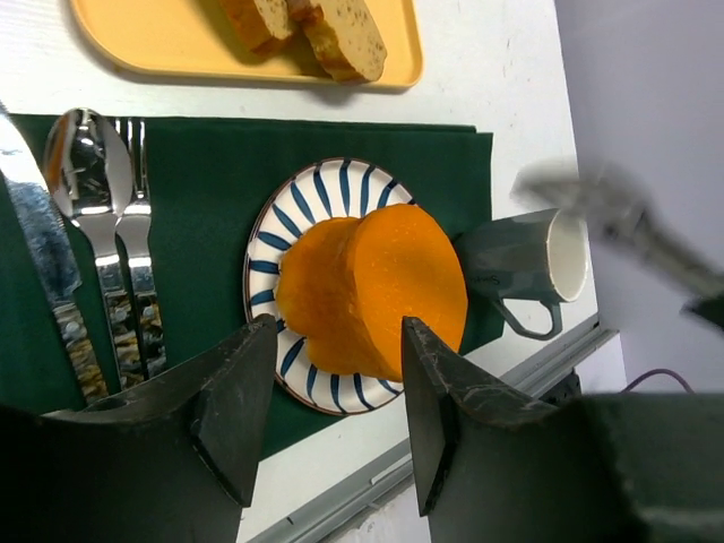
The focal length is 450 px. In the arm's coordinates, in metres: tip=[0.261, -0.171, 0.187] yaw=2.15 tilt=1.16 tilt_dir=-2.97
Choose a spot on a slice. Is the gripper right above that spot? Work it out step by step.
Slice: at (263, 23)
Where the gripper would land: (167, 325)
Error right in the image ≈ 0.038 m
Error up in the image ≈ 0.197 m
Image right, in the arm's axes = (cos(yaw), sin(yaw)) = (cos(2.15), sin(2.15)) = (-0.547, 0.837)
Image up, in the arm's axes = (-sin(yaw), cos(yaw)) = (-0.837, -0.547)
Move = error right × image right + error up × image up = 0.038 × (-0.547, 0.837) + 0.197 × (-0.837, -0.547) = (-0.186, -0.076) m
Target = tip + move = (0.261, -0.171) + (-0.186, -0.076) = (0.075, -0.247) m
Distance to move = √((-0.186)² + (-0.076)²) = 0.201 m
Lined up (within 0.02 m)? 0.201 ≥ 0.02, so no
